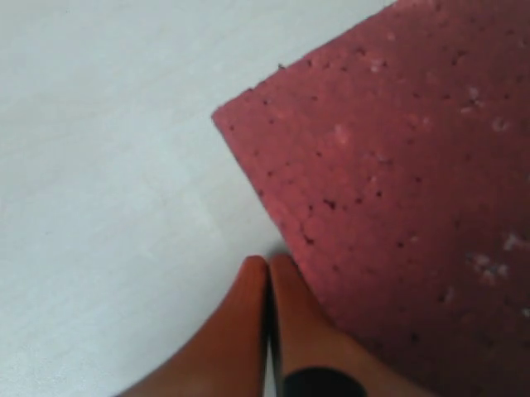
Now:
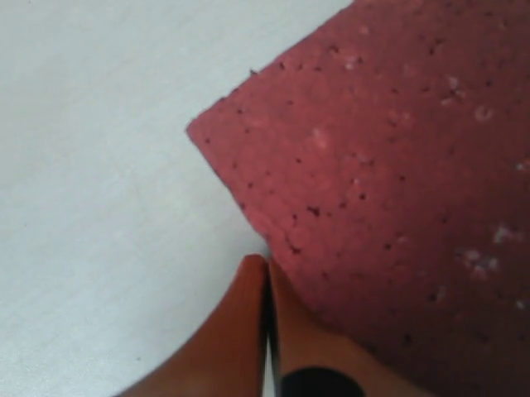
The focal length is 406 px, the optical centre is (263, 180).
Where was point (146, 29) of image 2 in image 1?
[213, 61]
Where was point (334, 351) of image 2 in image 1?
on the gripper
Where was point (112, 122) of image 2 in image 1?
[173, 146]
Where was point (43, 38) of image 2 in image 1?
[113, 62]
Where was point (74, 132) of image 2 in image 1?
[137, 153]
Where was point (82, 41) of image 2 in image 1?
[150, 68]
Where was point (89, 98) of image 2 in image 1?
[154, 122]
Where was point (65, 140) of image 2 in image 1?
[126, 160]
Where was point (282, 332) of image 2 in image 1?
on the gripper
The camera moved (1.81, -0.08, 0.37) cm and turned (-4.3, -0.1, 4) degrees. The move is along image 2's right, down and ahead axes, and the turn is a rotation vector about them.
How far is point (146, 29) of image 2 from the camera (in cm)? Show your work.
In image 1: (213, 61)
Lens distortion: small
With the camera's turn undone = (213, 61) rotated by (4.3, 0.1, -4) degrees = (203, 31)
Parallax in x = 203 - 146 = 57 px
Pixels from centre = 203 - 263 = -60 px
Depth = (focal length * move right - pixels from centre * move ahead) / parallax = (406 * 1.81 - (-60) * 0.37) / 57 = (734.86 - (-22.2)) / 57 = 757.06 / 57 = 13.3 cm
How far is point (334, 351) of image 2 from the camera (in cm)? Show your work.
In image 1: it moves with the camera, so can't triangulate
Depth by eye: about 7.0 cm
